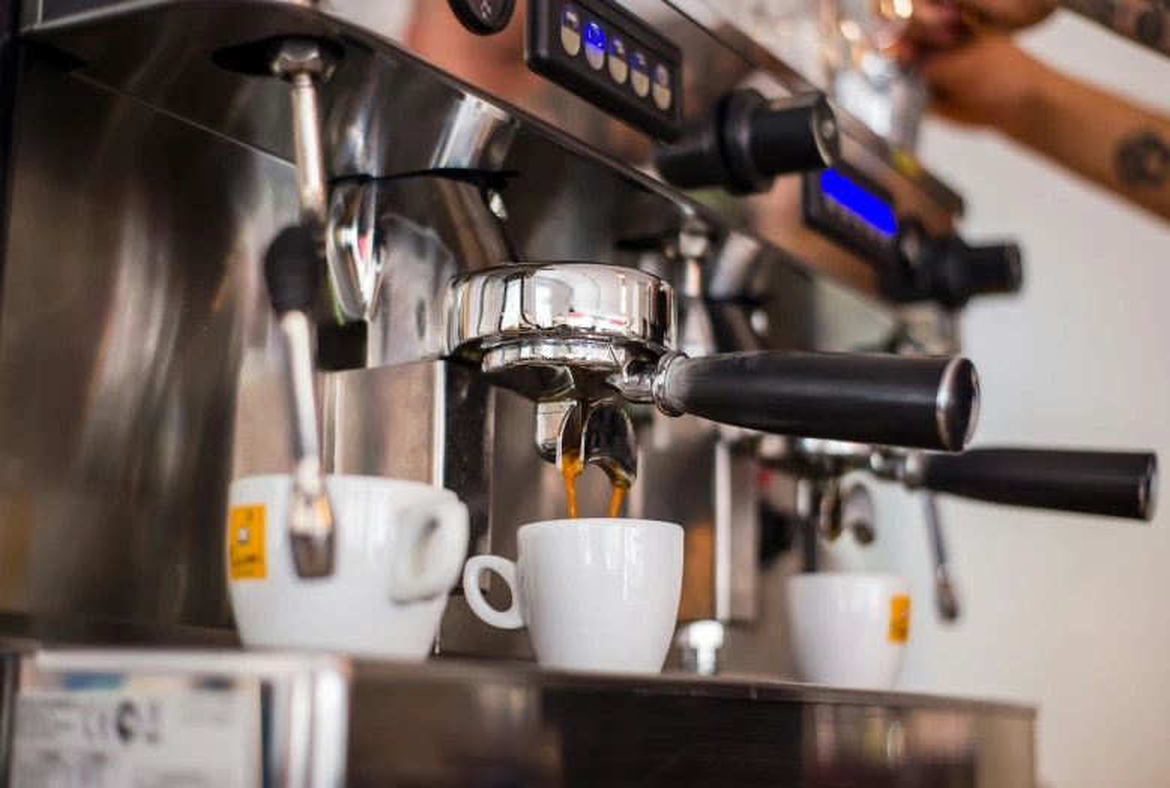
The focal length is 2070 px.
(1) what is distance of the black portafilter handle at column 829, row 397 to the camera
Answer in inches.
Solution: About 29.6 inches
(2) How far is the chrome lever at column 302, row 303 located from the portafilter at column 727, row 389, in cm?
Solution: About 16.8 centimetres
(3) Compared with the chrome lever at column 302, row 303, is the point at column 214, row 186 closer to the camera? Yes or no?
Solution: No
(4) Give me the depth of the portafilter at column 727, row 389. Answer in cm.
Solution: About 77.9 centimetres
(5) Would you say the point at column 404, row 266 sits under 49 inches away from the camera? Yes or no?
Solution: Yes
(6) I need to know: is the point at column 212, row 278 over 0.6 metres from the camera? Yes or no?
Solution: Yes
